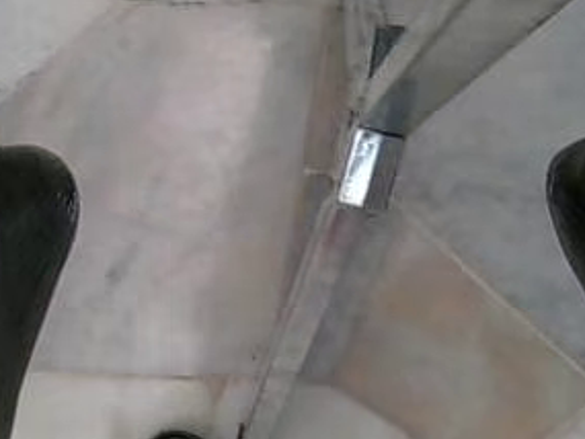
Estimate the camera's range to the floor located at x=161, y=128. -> 69.2 cm.
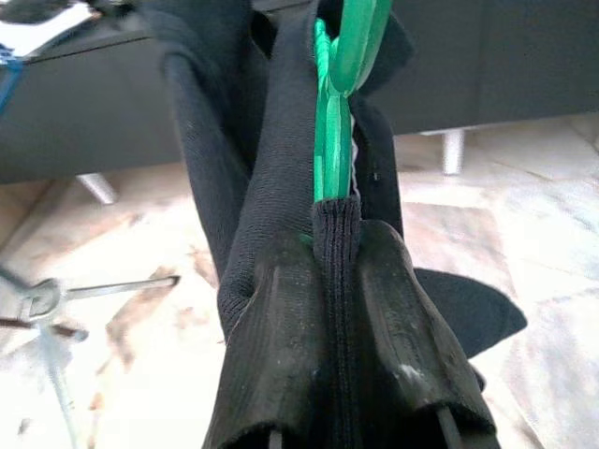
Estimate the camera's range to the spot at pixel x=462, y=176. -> 107.2 cm.
